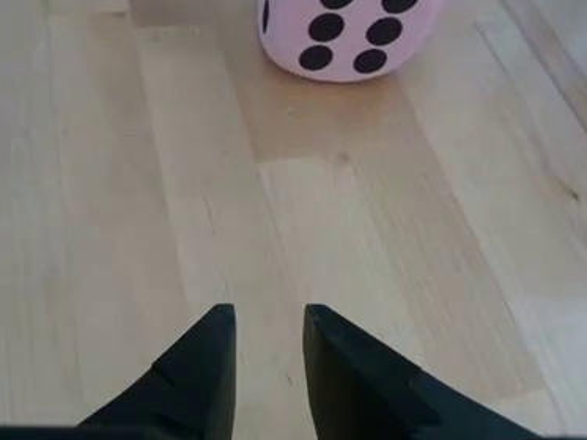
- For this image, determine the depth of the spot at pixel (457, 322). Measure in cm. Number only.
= 22.4
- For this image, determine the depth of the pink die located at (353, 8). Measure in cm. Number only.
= 23.9
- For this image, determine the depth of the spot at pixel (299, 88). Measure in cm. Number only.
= 27.4
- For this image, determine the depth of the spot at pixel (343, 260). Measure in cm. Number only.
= 22.9
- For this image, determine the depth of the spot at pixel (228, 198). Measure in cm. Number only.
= 23.2
